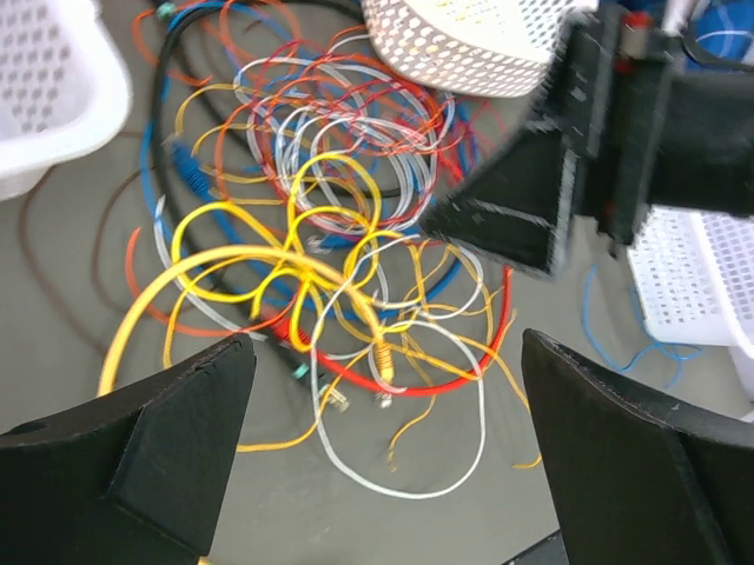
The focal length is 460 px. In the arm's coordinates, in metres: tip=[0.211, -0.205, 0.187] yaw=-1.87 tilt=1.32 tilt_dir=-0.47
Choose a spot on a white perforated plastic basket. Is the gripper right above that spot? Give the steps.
White perforated plastic basket: at (64, 77)
Going straight down, the gripper lands at: (242, 405)
Error right in the image ≈ -0.121 m
Error up in the image ≈ 0.129 m
Image right, in the arm's axes = (cos(yaw), sin(yaw)) = (cos(-1.87), sin(-1.87)) = (-0.295, -0.956)
Image up, in the arm's axes = (-sin(yaw), cos(yaw)) = (0.956, -0.295)
Move = error right · image right + error up · image up = -0.121 · (-0.295, -0.956) + 0.129 · (0.956, -0.295) = (0.159, 0.078) m
Goal = tip + move = (0.211, -0.205) + (0.159, 0.078) = (0.370, -0.127) m
Distance to move = √(0.159² + 0.078²) = 0.177 m
Lined up (within 0.02 m)? 0.177 ≥ 0.02, so no
